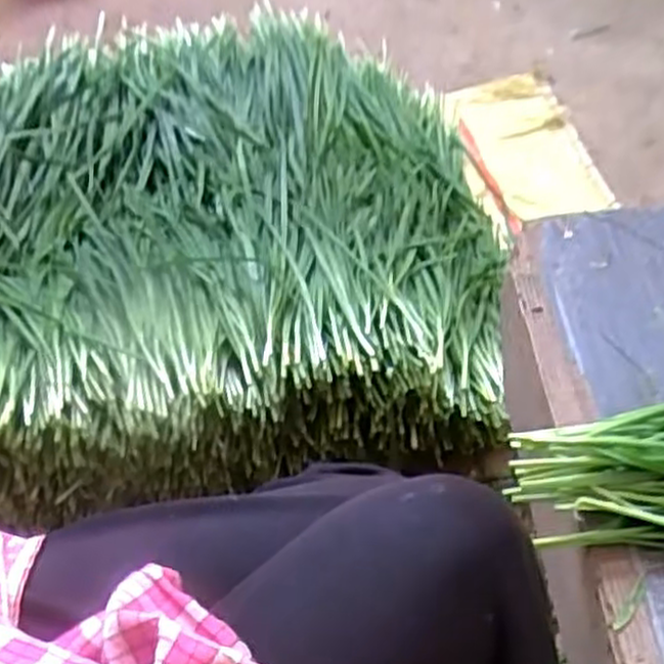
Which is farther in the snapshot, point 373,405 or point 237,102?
point 237,102

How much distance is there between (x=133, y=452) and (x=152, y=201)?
37.0 cm

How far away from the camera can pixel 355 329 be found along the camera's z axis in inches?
30.08

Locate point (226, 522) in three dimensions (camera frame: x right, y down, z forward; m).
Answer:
(-0.056, 0.101, 0.418)

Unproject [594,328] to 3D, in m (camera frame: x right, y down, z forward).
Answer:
(0.197, -0.002, 0.601)

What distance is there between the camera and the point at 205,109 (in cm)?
107.2

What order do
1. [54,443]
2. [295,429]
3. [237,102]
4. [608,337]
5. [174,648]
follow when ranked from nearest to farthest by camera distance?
[174,648], [608,337], [54,443], [295,429], [237,102]

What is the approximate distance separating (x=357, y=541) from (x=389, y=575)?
0.70 inches

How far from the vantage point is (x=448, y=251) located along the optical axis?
3.316ft

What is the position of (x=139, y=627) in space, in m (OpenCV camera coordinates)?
(-0.056, 0.085, 0.225)

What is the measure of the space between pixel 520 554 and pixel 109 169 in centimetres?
86.0

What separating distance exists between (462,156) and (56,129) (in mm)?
635

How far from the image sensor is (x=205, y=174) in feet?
3.361

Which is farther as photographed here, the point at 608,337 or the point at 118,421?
the point at 118,421

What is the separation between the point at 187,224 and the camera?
36.91 inches

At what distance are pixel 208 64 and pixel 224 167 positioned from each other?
286 millimetres

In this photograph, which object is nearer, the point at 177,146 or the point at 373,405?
the point at 373,405

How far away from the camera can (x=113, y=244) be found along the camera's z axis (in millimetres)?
907

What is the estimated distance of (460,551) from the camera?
11.47 inches

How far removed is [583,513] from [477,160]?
3.191 ft

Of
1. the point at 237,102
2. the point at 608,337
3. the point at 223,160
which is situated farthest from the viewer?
the point at 237,102

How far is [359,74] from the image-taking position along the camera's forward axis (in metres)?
1.450

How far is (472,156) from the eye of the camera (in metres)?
1.345
